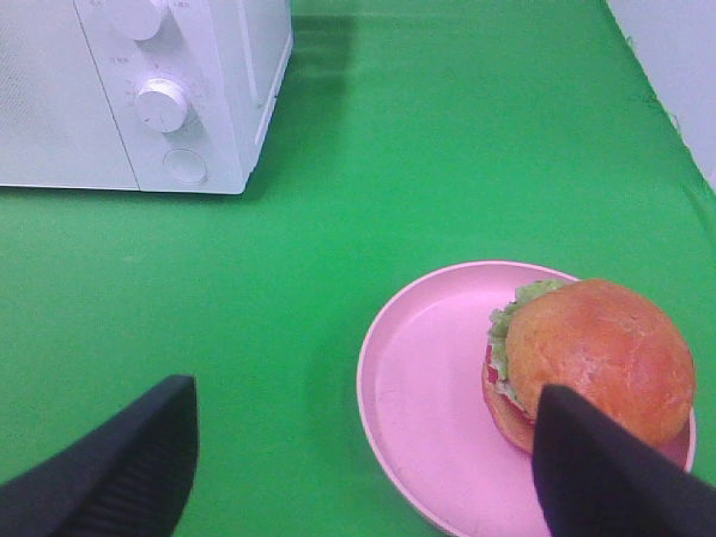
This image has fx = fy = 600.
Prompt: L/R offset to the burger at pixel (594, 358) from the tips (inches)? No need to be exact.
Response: 5 inches right

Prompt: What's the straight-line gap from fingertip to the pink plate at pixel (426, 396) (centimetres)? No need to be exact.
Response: 28 centimetres

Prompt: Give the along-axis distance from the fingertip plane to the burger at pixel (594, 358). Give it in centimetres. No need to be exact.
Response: 17 centimetres

